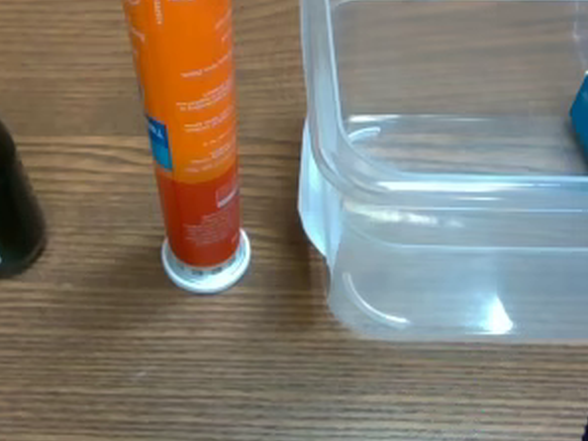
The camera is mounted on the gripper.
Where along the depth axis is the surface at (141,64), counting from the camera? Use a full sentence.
From the lens, the surface at (141,64) is about 16.4cm away.
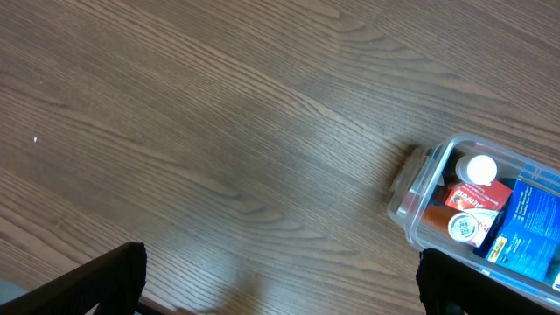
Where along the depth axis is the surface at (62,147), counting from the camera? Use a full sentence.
From the lens, the surface at (62,147) is about 39.3cm away.
